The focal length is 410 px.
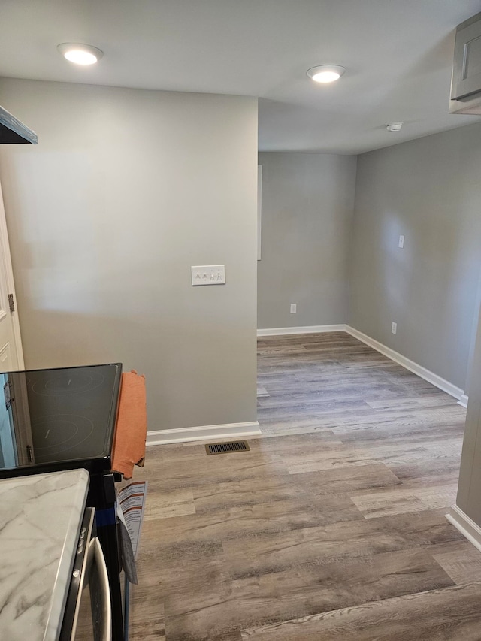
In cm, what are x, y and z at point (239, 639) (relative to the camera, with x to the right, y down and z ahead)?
(0, 119, 151)

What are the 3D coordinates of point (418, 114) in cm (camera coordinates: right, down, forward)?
(127, -147, 292)

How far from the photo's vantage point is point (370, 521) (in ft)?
6.93

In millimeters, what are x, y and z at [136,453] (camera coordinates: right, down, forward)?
(-320, 410, 1255)

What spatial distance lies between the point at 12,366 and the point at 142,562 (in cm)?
127

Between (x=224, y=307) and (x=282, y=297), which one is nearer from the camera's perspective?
(x=224, y=307)

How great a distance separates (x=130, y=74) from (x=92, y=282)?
116 centimetres

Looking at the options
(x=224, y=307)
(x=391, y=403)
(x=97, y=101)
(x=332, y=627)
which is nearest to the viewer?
(x=332, y=627)

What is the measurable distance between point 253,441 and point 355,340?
2.73 metres

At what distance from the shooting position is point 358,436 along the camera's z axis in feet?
9.68

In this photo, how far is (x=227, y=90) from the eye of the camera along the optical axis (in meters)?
2.31

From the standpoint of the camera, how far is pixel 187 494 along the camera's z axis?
2330mm

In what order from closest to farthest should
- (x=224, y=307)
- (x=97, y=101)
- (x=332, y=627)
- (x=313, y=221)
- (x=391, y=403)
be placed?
(x=332, y=627), (x=97, y=101), (x=224, y=307), (x=391, y=403), (x=313, y=221)

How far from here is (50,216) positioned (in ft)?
7.73

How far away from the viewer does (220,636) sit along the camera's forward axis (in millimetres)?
1527

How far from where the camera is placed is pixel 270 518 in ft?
6.97

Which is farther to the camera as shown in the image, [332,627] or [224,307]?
[224,307]

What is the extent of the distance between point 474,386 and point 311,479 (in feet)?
3.55

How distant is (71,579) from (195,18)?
66.9 inches

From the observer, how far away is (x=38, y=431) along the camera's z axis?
122 centimetres

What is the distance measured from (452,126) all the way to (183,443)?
3.31 metres

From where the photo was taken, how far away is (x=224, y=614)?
5.30 feet

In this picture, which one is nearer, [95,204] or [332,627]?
[332,627]
